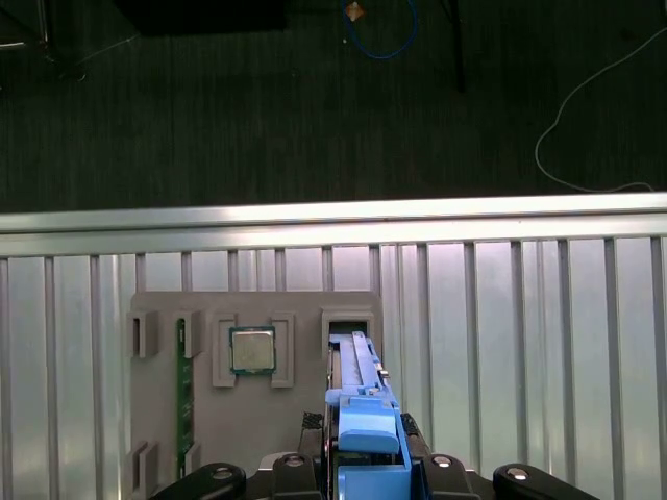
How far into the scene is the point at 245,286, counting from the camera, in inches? 14 inches
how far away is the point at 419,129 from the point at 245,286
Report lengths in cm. 96 centimeters
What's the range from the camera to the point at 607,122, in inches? 46 inches
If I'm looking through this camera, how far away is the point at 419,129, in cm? 117 centimeters
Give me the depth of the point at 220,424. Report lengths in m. 0.34 meters
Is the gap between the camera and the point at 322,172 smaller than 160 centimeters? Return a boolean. true
